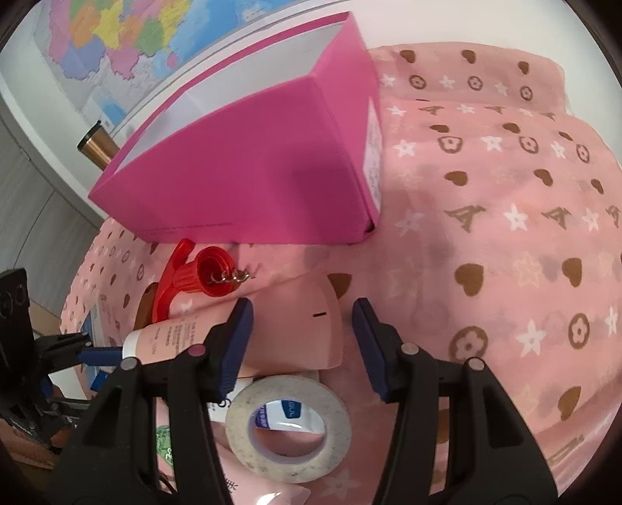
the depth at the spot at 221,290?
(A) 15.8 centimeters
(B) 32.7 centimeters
A
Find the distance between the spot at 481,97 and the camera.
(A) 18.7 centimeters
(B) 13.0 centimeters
A
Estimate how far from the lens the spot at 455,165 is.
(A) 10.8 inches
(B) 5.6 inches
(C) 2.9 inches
B
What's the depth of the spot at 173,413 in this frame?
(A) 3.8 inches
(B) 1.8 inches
B
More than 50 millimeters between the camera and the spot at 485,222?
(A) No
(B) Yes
B
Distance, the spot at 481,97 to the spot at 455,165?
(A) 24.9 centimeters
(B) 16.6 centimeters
B
